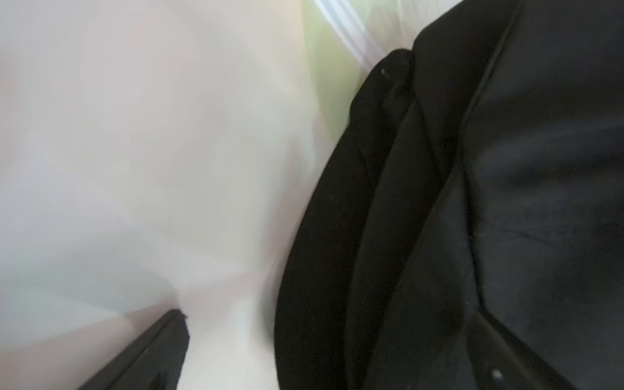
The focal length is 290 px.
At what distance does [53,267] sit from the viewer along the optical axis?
84 mm

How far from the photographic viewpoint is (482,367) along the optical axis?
0.095m

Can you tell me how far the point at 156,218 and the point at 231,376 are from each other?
2.43 inches

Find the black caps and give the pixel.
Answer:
(553, 180)

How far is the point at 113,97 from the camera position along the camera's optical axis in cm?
8.7

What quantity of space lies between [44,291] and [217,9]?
9.5 cm

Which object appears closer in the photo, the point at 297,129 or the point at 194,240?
the point at 194,240

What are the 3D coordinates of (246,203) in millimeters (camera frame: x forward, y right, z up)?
(115, -25, -2)

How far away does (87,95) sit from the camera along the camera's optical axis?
8.4cm

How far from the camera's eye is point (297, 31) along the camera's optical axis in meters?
0.122

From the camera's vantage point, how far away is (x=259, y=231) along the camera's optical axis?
0.390 feet

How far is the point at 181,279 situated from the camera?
0.339ft

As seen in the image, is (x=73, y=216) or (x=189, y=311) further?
(x=189, y=311)

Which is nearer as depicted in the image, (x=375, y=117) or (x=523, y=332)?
(x=523, y=332)

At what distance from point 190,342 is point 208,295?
0.014 m

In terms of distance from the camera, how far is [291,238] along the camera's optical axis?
5.04 inches

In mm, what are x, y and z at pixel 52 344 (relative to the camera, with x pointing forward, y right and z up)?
(86, -68, -36)

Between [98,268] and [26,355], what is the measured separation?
0.022 metres
